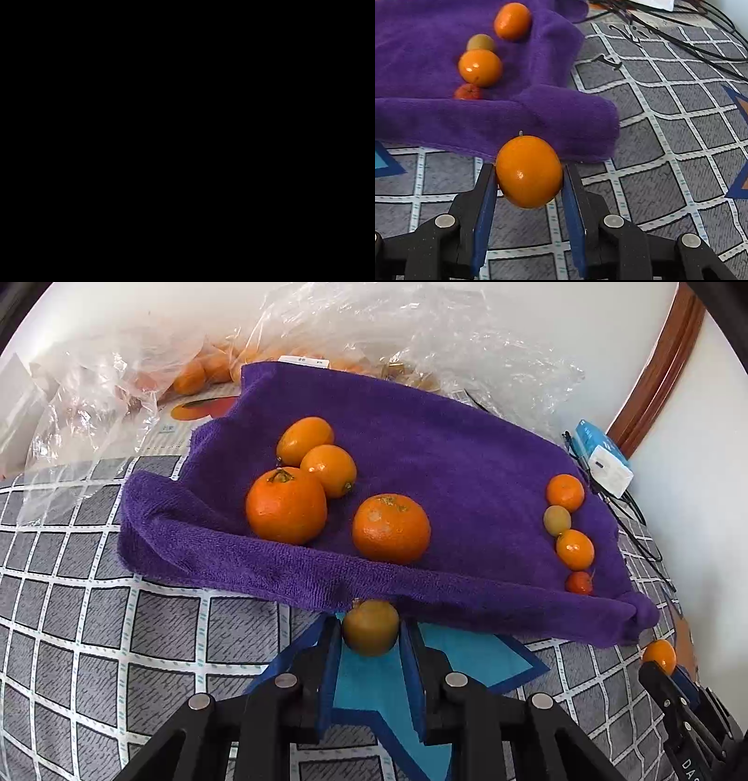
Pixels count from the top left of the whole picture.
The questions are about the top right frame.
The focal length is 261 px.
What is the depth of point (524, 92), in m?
0.160
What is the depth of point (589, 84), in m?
0.216
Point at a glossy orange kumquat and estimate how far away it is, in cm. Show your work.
Pixel: (529, 172)
Edges: (507, 142), (550, 201)
Span in pixels = sqrt((550 - 507)^2 + (201 - 142)^2) = 73 px
True span: about 3.2 cm
Distance = focal length * true span / span in pixels = 261 * 3.2 / 73 = 11.4 cm
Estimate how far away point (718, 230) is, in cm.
11.5
